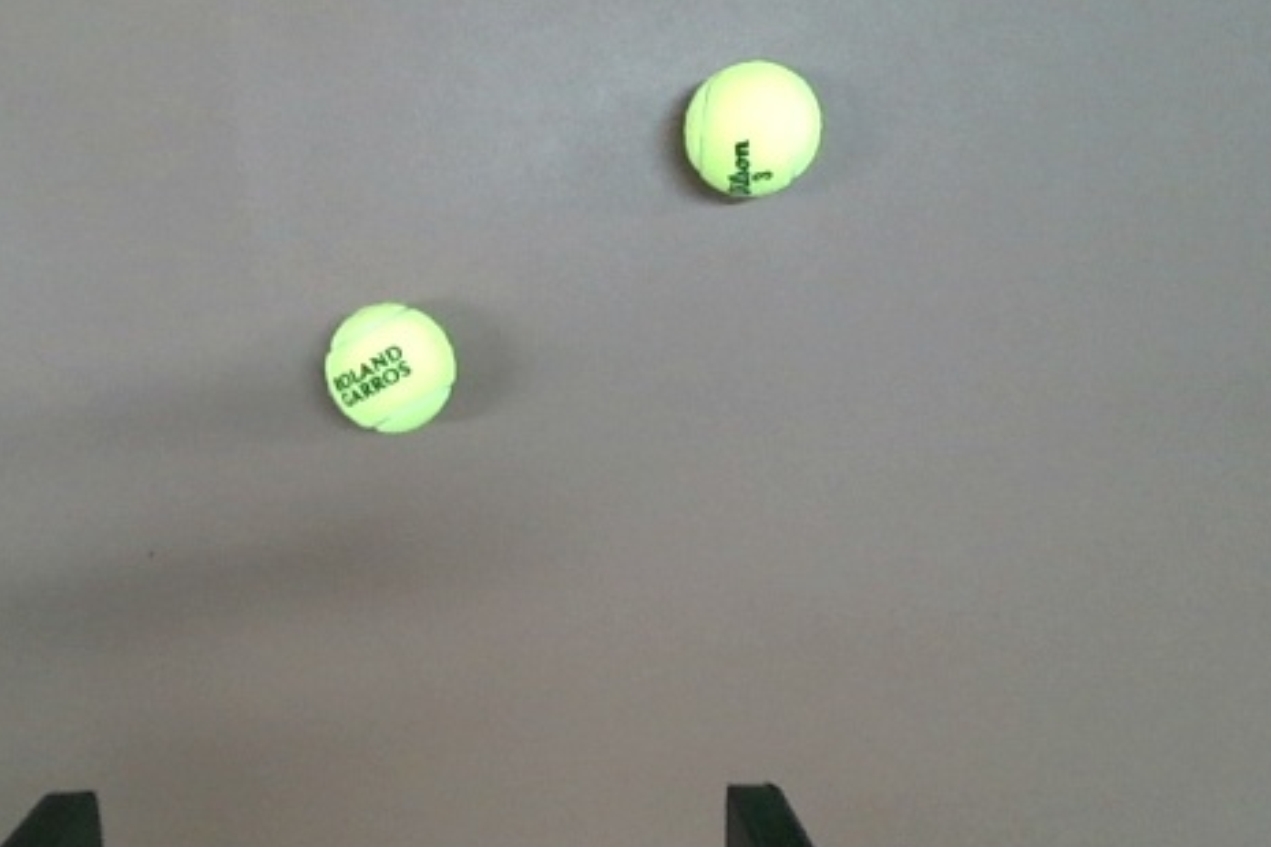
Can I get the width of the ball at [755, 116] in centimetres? ~6.6 centimeters
